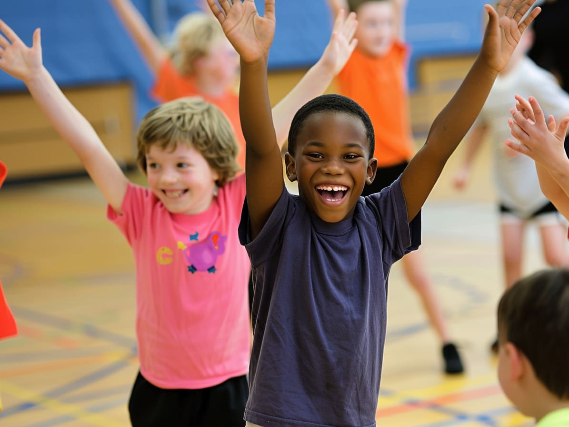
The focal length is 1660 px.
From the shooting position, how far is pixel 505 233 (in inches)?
339

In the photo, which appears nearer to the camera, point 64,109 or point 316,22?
point 64,109

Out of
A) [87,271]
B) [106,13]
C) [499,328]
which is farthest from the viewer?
[106,13]

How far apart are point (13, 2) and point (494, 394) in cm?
1610

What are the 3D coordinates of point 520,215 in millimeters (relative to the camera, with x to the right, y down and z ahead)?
(1219, 9, 8590)

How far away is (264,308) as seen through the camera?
12.9ft

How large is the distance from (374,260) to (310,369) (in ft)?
1.03

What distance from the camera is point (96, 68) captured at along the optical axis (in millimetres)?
24086

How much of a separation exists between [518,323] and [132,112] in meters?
22.0

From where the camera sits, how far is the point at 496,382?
25.5 ft

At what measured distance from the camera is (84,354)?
29.8ft

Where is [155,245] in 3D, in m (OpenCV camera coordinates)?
(-0.38, 0.09, 4.99)

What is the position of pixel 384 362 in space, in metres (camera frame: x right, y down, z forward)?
(0.52, 0.77, 8.57)

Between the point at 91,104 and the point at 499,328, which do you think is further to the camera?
the point at 91,104

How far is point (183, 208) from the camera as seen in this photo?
16.5ft

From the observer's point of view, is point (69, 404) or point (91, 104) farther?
point (91, 104)

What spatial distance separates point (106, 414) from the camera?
24.0ft

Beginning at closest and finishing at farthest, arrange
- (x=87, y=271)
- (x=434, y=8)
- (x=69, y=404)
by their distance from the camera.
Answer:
(x=69, y=404), (x=87, y=271), (x=434, y=8)

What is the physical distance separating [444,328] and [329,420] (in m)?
4.65

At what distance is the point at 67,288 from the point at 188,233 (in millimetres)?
7451

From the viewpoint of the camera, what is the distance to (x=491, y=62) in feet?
12.7

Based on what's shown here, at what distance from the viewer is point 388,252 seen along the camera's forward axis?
13.1 ft

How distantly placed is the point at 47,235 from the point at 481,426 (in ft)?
34.8
